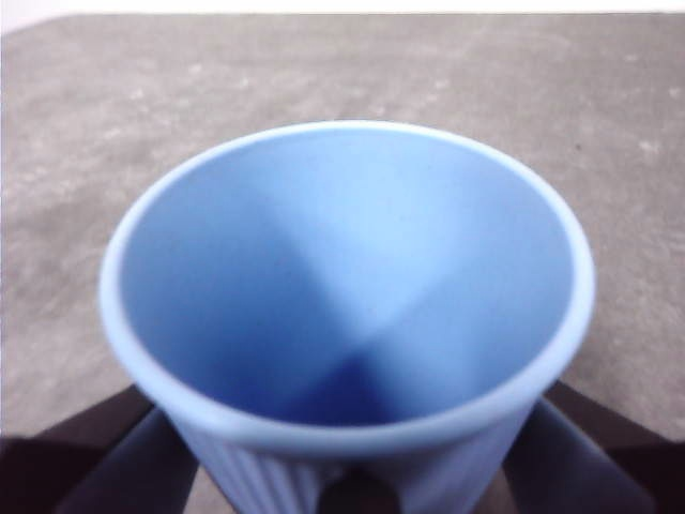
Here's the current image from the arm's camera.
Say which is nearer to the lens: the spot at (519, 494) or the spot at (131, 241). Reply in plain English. The spot at (131, 241) is nearer.
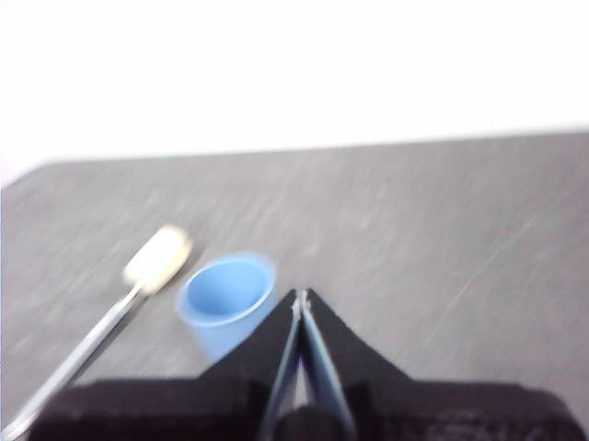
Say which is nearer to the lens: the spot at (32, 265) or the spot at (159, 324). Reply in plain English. The spot at (159, 324) is nearer.
